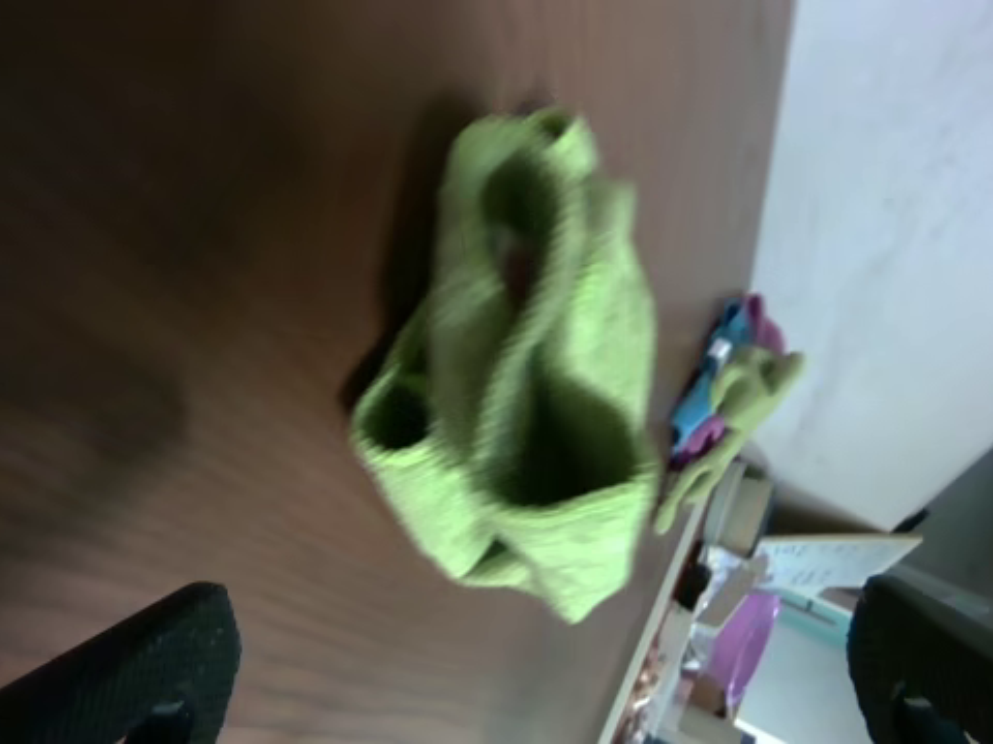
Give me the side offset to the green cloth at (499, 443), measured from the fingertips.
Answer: 0.005 meters to the left
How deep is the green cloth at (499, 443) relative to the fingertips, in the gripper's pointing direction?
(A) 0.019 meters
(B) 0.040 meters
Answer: (B) 0.040 meters
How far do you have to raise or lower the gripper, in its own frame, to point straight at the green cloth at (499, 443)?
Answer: 0.003 meters up
